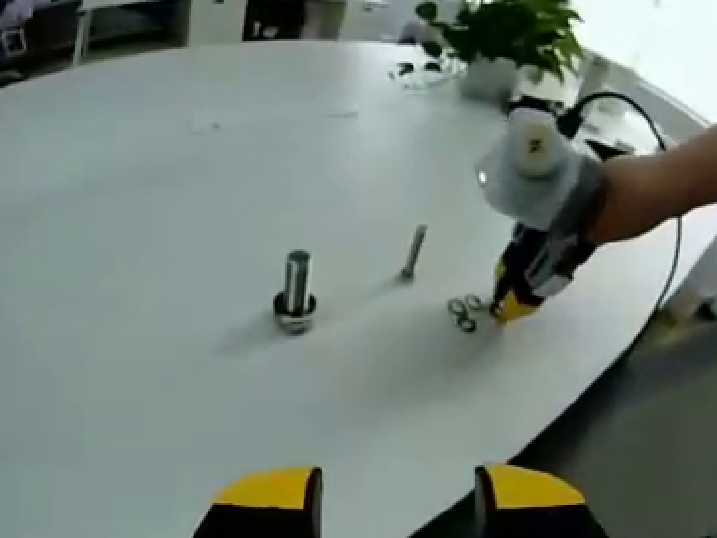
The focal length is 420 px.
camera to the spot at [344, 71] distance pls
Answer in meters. 0.935
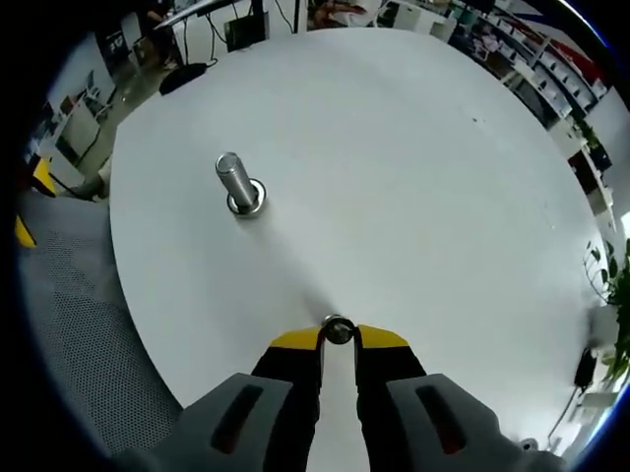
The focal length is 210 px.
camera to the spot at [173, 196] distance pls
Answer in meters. 0.183
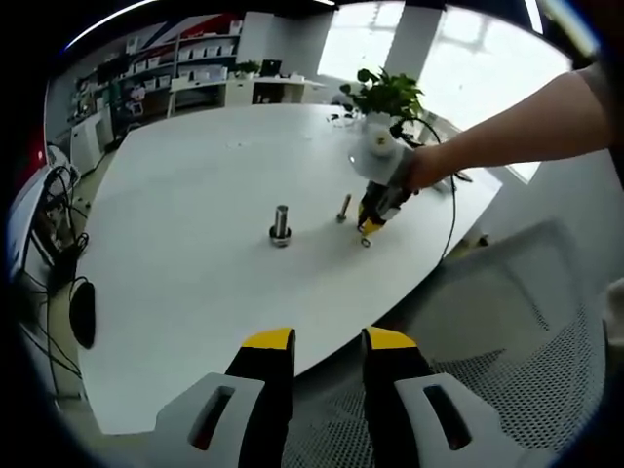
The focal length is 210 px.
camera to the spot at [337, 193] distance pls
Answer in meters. 0.473
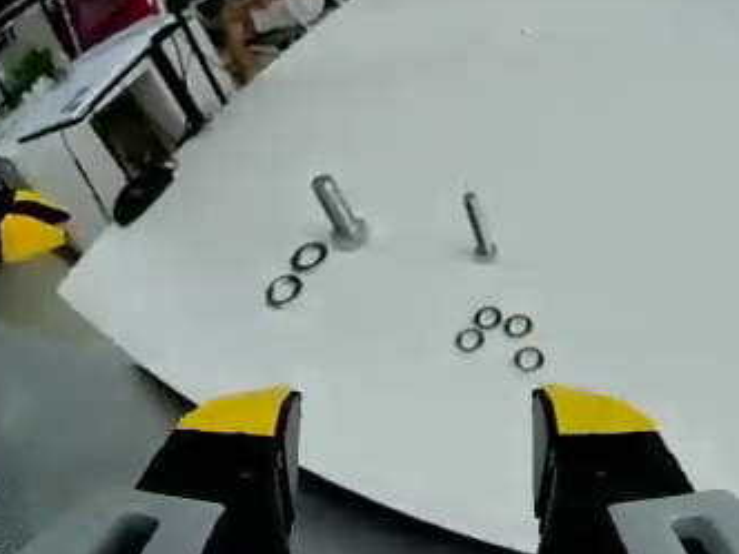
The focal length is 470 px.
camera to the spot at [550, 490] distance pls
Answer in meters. 0.082
